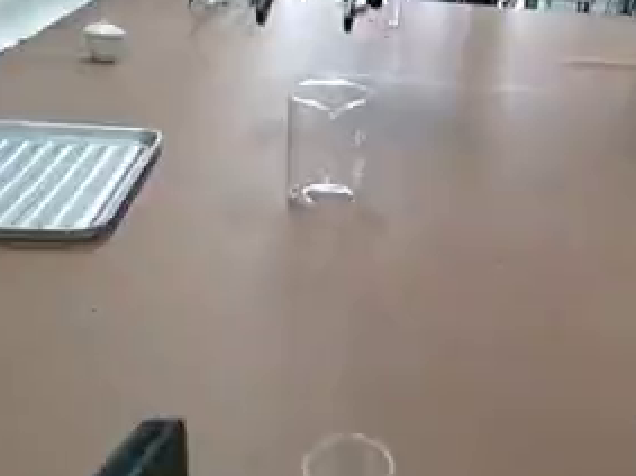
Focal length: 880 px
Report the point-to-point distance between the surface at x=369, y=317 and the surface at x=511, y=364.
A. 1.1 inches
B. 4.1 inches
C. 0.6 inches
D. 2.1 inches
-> B
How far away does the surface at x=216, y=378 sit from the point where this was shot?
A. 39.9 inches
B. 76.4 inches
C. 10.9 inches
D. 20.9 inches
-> D
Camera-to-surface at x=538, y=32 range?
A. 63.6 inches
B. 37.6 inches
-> A
